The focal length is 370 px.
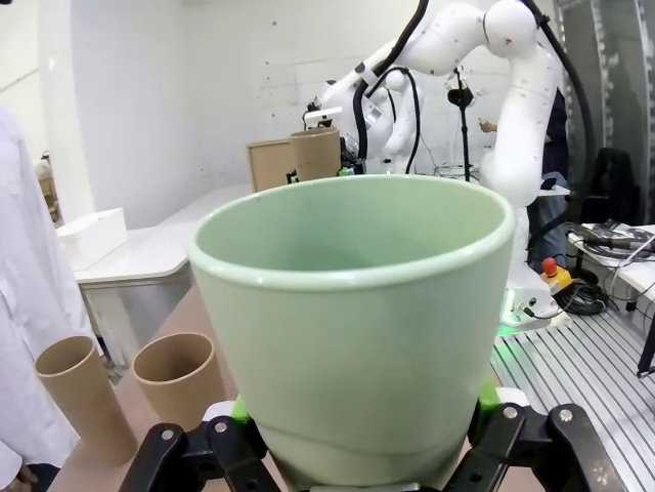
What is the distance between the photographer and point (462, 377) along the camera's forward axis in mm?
76

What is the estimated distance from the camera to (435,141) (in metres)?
2.843

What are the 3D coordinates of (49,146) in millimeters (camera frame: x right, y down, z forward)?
(-1493, -573, 1532)

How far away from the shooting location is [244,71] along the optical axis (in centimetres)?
306.8

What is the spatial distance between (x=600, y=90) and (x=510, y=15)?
3.055 meters

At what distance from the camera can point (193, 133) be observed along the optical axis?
121.27 inches

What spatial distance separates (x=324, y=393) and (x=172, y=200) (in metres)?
2.830

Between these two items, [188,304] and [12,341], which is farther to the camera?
[188,304]

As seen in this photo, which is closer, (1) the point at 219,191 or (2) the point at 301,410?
(2) the point at 301,410

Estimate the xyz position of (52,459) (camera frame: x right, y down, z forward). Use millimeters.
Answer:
(-491, 368, 453)

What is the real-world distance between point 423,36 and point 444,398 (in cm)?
74.0

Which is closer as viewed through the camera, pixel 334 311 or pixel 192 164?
pixel 334 311

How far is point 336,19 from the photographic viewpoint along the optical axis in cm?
289.2

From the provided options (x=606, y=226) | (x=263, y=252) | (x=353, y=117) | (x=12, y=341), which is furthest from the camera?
(x=606, y=226)

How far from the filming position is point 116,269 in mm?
1137

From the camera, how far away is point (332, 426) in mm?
75

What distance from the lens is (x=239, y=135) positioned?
3260 millimetres

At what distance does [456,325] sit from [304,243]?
0.223 feet

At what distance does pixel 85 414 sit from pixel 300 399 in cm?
40.4

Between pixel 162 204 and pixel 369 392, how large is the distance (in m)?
2.674

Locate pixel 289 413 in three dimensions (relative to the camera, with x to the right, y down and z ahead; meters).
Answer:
(-0.009, 0.036, 0.077)

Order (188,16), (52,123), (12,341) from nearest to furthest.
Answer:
(12,341) → (52,123) → (188,16)

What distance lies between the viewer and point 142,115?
85.56 inches
